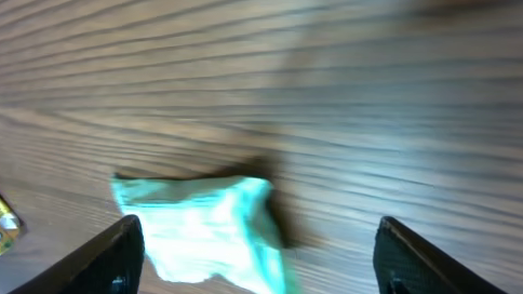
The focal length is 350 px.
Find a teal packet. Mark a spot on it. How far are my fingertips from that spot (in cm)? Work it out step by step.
Where the fingertips would meet: at (256, 235), depth: about 9.5 cm
Teal packet: at (206, 231), depth: about 18.0 cm
Ahead = object depth - fingertip depth = 18.0 - 9.5 = 8.5 cm
Right of the fingertips: about -2.6 cm
Down from the fingertips: about 3.0 cm
Distance = sqrt(ahead^2 + right^2 + down^2) = sqrt(8.5^2 + (-2.6)^2 + 3.0^2) = 9.4 cm
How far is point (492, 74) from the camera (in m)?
0.123
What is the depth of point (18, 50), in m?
0.221
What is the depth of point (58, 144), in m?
0.251
